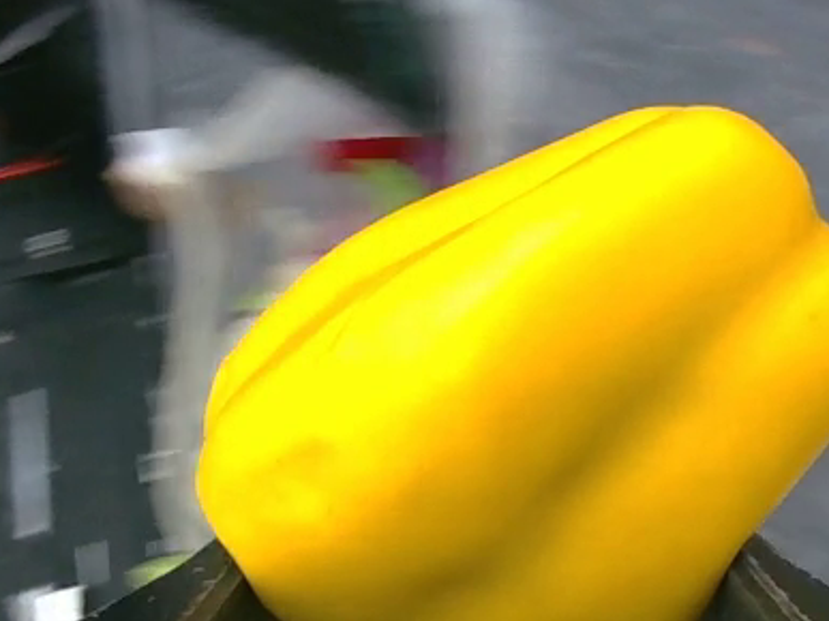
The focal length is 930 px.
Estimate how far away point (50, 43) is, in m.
0.422
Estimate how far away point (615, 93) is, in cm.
49.5
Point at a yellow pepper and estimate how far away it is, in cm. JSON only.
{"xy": [536, 392], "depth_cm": 9.5}
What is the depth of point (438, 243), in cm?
10.5
